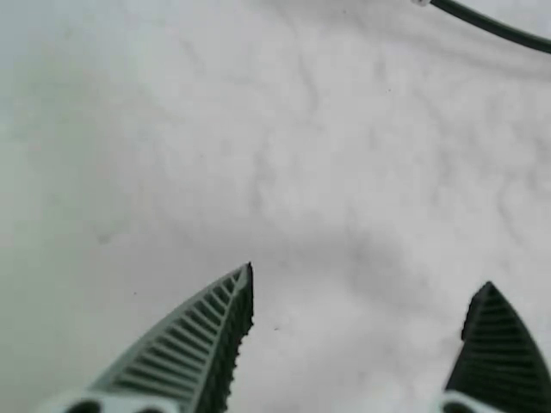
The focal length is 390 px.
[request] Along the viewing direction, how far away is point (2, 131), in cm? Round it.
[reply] Maybe 17 cm.
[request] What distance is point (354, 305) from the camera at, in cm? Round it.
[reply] Depth: 15 cm.
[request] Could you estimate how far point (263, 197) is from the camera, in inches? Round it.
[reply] I'd estimate 6 in.
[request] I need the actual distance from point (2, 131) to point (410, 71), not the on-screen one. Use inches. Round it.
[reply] That's roughly 7 in.
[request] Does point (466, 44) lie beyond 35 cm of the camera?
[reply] No
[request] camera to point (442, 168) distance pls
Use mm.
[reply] The depth is 147 mm.
